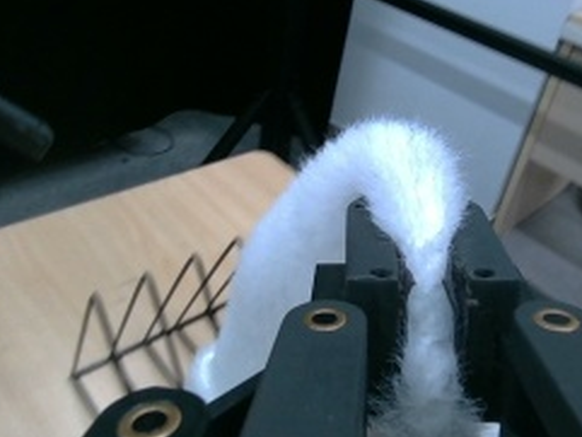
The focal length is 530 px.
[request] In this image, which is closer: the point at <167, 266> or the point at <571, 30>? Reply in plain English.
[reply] It looks like the point at <167, 266> is nearer.
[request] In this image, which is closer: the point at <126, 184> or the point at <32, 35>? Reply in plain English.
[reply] It looks like the point at <32, 35> is nearer.
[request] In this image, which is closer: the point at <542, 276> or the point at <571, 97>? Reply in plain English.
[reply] It looks like the point at <571, 97> is nearer.
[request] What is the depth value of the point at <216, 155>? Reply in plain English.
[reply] I'd estimate 1.72 m.
